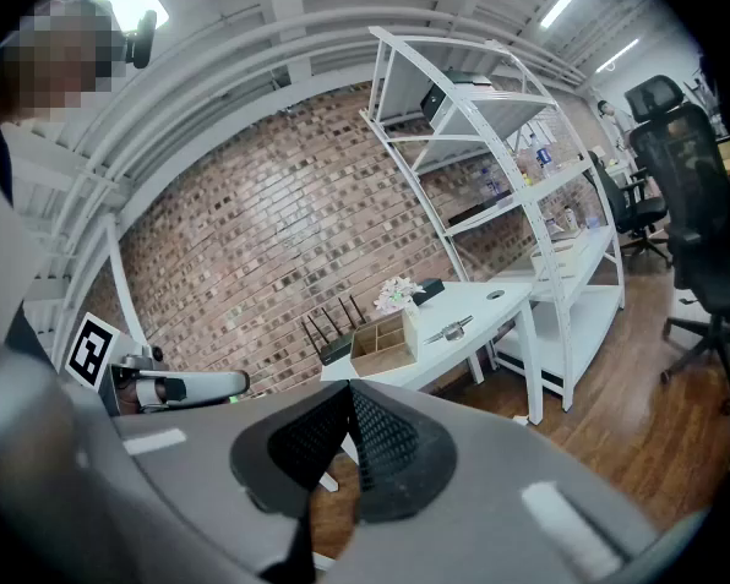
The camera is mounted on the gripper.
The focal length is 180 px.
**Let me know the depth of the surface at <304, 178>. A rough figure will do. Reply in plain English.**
The depth is 98 cm.

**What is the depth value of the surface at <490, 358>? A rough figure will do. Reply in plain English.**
Depth: 114 cm.

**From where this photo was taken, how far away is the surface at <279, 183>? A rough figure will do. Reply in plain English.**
About 96 cm.

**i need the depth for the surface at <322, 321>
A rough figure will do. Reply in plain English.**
Roughly 104 cm from the viewpoint.

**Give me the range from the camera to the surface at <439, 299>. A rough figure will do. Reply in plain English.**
The camera is 86 cm from the surface at <439, 299>.

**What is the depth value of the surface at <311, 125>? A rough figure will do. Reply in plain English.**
The camera is 95 cm from the surface at <311, 125>.

